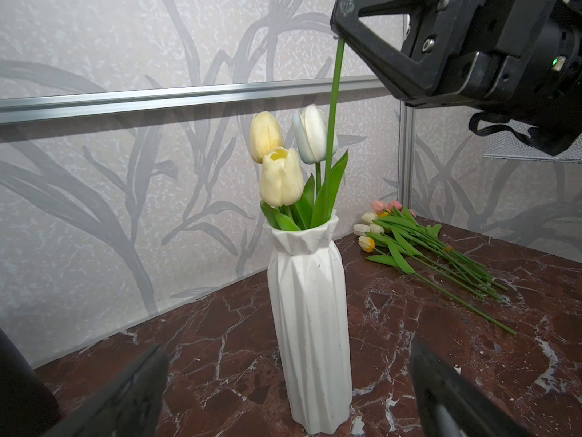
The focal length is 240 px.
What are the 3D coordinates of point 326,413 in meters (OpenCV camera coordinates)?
(0.039, 0.200, 0.270)

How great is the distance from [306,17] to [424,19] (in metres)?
0.52

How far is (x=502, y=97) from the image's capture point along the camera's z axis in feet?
0.46

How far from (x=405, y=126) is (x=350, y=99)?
0.23 meters

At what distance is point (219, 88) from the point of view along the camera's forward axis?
472 millimetres

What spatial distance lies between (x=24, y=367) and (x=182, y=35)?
1.780ft

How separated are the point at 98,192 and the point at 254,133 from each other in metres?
0.40

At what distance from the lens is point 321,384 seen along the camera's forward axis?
25.5 cm

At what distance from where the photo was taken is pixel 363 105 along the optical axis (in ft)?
2.31

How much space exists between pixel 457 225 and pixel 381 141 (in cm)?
33.2

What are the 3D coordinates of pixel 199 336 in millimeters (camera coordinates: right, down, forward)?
(-168, 201, 444)

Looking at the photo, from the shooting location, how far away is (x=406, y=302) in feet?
1.50

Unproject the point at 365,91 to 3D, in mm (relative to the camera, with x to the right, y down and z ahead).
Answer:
(211, -336, 695)

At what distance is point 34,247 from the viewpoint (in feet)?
1.38

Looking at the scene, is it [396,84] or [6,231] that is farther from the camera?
[6,231]

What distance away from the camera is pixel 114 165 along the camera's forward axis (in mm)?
451

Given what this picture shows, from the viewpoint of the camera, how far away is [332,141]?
202 millimetres

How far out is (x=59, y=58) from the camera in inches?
15.06

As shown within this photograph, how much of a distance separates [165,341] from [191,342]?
0.05 meters

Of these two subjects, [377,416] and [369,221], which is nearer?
[377,416]

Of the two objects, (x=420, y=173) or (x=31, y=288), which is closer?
(x=31, y=288)

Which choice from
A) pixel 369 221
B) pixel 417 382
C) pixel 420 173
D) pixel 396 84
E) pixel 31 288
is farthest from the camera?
pixel 420 173

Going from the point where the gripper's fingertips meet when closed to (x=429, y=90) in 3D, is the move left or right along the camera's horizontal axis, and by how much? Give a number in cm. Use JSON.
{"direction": "right", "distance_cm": 9.2}

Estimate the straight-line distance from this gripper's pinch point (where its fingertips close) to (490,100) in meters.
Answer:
0.17

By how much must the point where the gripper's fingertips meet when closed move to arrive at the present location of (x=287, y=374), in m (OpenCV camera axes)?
(-0.002, 0.112, 0.179)

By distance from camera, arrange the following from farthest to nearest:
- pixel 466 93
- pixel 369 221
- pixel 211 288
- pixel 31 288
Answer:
pixel 369 221 → pixel 211 288 → pixel 31 288 → pixel 466 93

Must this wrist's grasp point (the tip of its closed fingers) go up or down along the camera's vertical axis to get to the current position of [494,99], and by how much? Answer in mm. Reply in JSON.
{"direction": "up", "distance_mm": 115}
